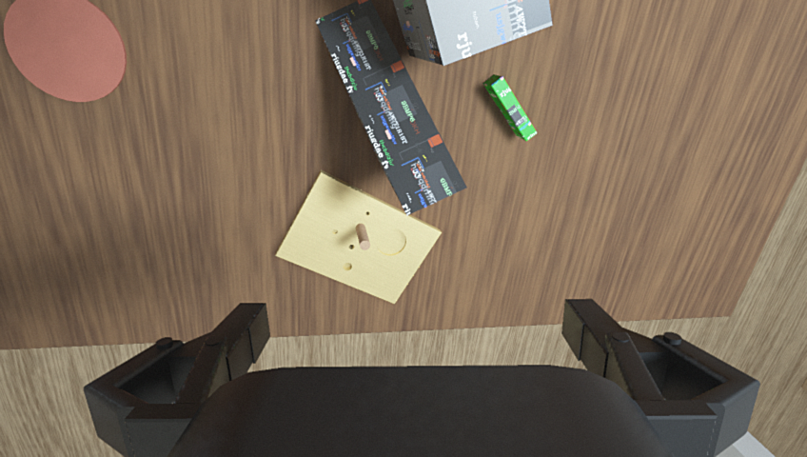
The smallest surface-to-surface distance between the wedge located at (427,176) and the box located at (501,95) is 0.08 metres.
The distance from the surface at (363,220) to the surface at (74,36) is 0.29 metres.
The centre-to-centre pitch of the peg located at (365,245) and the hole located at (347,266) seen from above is 0.05 metres.
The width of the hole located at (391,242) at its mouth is 0.03 metres.
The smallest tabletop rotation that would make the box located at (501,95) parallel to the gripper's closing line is 54°.
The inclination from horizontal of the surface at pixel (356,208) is 0°.
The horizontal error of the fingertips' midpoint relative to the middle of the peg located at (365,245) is 0.10 metres.
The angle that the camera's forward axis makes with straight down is 27°.
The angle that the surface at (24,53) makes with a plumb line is 90°.
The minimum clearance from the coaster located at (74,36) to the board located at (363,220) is 0.19 metres.
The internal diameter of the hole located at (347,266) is 0.01 metres.
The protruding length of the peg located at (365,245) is 0.04 metres.
